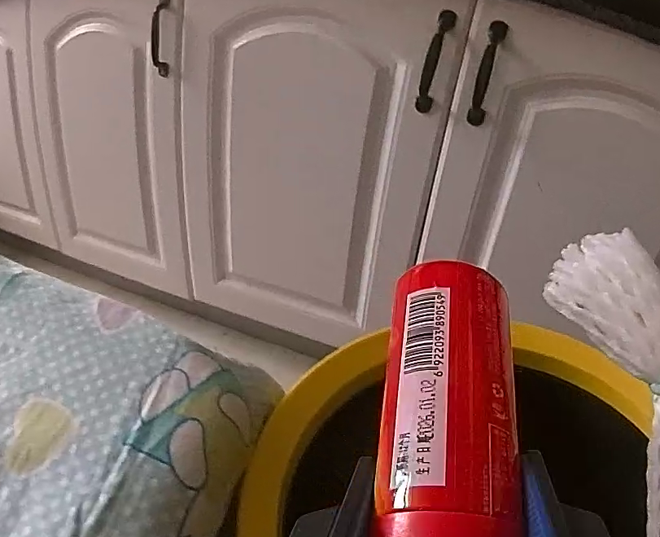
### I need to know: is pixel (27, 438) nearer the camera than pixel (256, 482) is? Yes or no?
Yes.

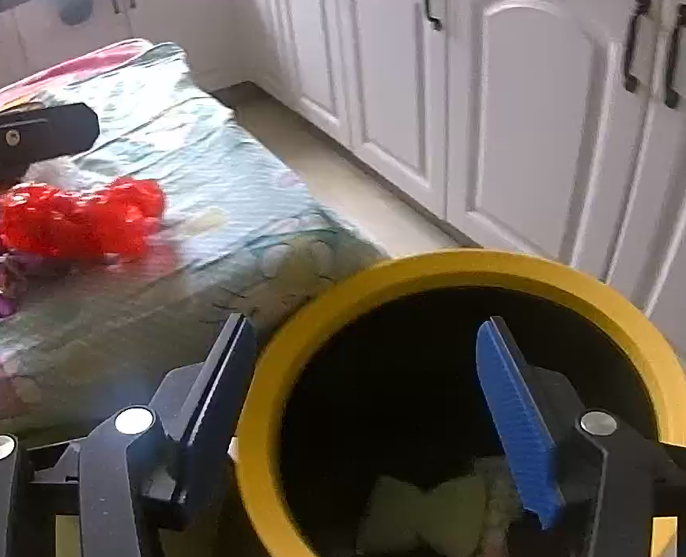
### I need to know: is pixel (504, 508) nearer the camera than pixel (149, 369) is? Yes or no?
No.

